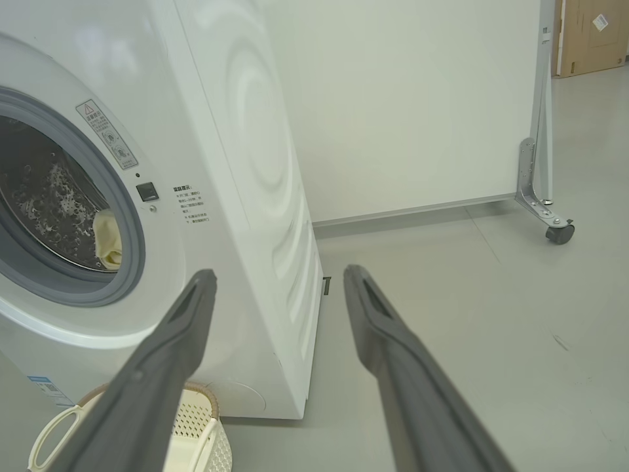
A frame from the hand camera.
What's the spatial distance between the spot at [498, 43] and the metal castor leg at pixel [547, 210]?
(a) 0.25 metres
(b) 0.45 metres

(b)

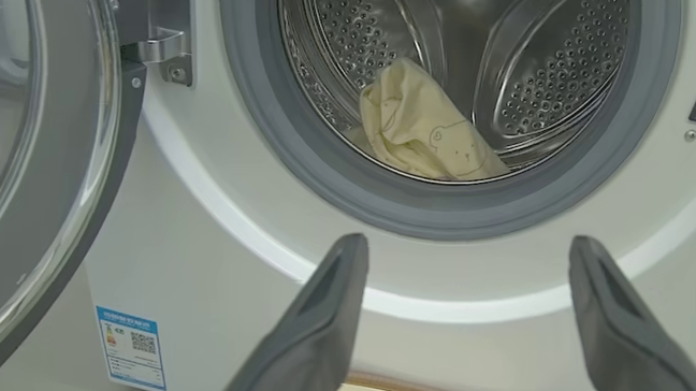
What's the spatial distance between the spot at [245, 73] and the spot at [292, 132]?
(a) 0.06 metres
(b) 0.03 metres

(a)

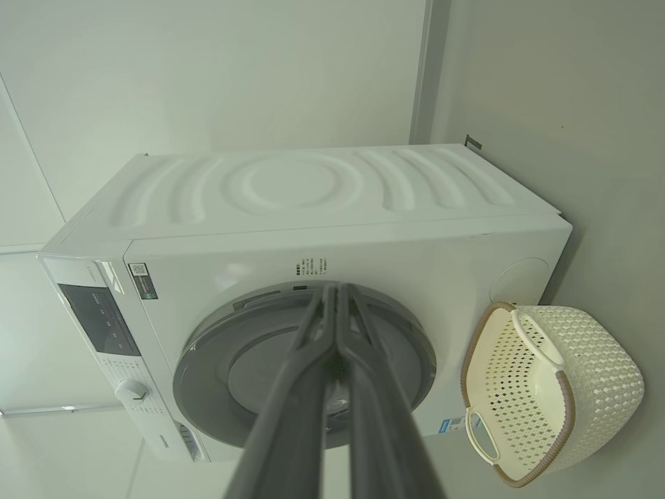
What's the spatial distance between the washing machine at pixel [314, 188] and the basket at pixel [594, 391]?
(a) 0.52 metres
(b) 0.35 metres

(a)

